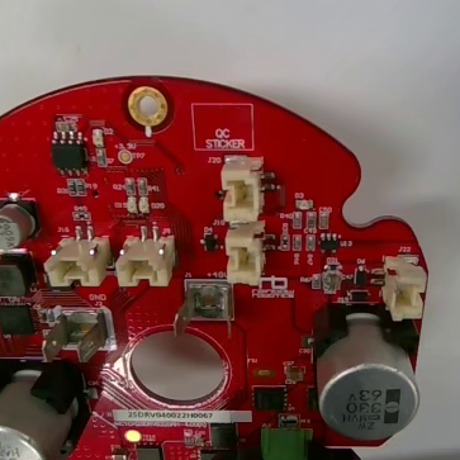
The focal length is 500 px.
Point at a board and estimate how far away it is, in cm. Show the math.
Position in the image: (157, 164)
Edge pixels: (27, 288), (423, 288)
Apparent size = 423 - 27 = 396 px
True size ≈ 7.3 cm
Distance from the camera = focal length · true size / apparent size = 500 · 7.3 / 396 = 9.2 cm
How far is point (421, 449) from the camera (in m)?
0.135
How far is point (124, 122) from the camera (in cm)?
8.3
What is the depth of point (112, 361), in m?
0.099
